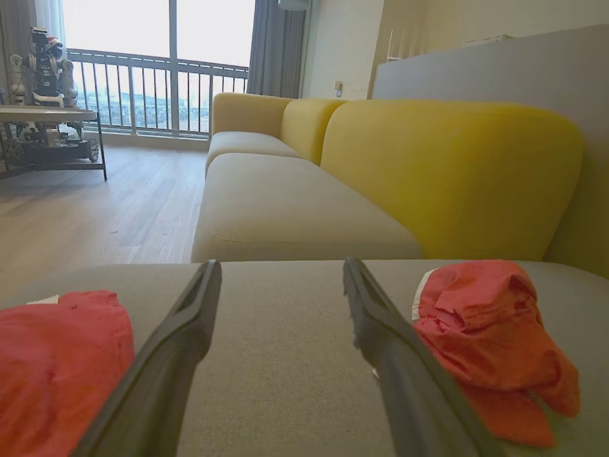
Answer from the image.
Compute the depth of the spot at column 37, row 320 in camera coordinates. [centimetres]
23.8
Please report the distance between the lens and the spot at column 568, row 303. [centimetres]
49.0
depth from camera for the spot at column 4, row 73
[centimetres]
241.9
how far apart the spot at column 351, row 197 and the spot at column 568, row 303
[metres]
0.652
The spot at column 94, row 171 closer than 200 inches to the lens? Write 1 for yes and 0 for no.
1
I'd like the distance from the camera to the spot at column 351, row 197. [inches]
41.3
